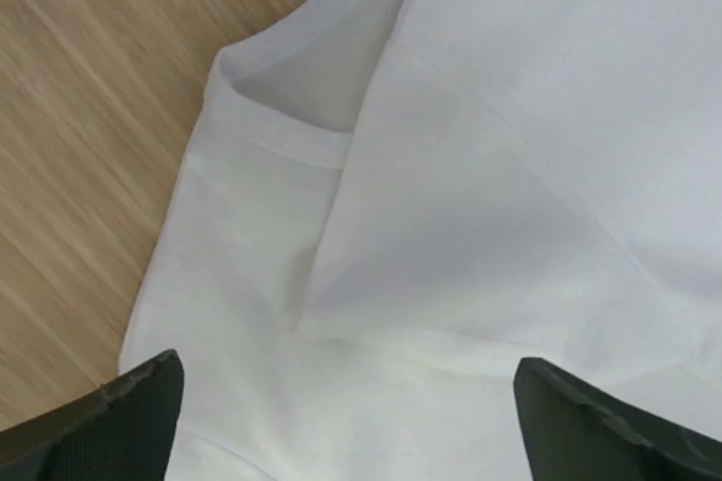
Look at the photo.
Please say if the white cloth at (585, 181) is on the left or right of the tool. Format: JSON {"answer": "right"}
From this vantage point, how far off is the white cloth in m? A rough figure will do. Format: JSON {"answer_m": 0.24}
